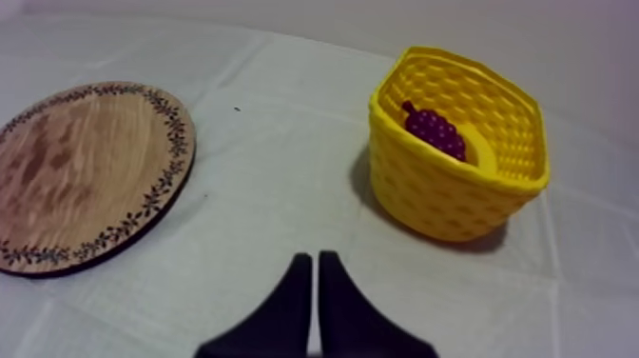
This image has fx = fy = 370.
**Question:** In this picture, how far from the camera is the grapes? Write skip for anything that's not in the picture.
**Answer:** Looks like 39.2 cm.

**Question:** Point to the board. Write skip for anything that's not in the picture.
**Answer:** (87, 171)

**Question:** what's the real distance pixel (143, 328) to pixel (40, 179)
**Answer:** Approximately 22.2 cm.

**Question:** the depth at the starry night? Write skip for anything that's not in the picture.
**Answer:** skip

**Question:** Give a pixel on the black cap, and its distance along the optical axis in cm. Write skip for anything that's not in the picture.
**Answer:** skip

